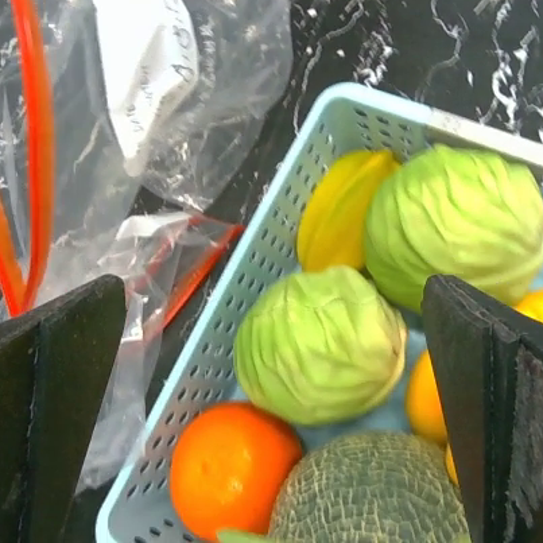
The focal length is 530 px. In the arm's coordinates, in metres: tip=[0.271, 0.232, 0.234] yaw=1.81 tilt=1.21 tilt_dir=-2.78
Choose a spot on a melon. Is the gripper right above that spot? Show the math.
Melon: at (375, 485)
Spot straight below the gripper: (355, 332)
Gap right in the picture ~ 0.008 m
Gap up in the picture ~ -0.069 m
Picture right, in the arm's axes = (cos(yaw), sin(yaw)) = (cos(1.81), sin(1.81)) = (-0.237, 0.972)
Picture up, in the arm's axes = (-sin(yaw), cos(yaw)) = (-0.972, -0.237)
Move = gap right * picture right + gap up * picture up = 0.008 * (-0.237, 0.972) + (-0.069) * (-0.972, -0.237) = (0.065, 0.024) m
Target = tip + move = (0.271, 0.232) + (0.065, 0.024) = (0.336, 0.256) m
Distance to move = sqrt(0.065**2 + 0.024**2) = 0.069 m
Lined up (within 0.02 m)? 0.069 >= 0.02, so no
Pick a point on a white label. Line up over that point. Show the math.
White label: at (147, 38)
Spot straight below the gripper: (355, 332)
Gap right in the picture ~ -0.071 m
Gap up in the picture ~ 0.119 m
Picture right, in the arm's axes = (cos(yaw), sin(yaw)) = (cos(1.81), sin(1.81)) = (-0.237, 0.972)
Picture up, in the arm's axes = (-sin(yaw), cos(yaw)) = (-0.972, -0.237)
Move = gap right * picture right + gap up * picture up = -0.071 * (-0.237, 0.972) + 0.119 * (-0.972, -0.237) = (-0.099, -0.097) m
Target = tip + move = (0.271, 0.232) + (-0.099, -0.097) = (0.172, 0.135) m
Distance to move = sqrt((-0.099)**2 + (-0.097)**2) = 0.139 m
Lined up before the move (within 0.02 m)? 0.139 >= 0.02, so no
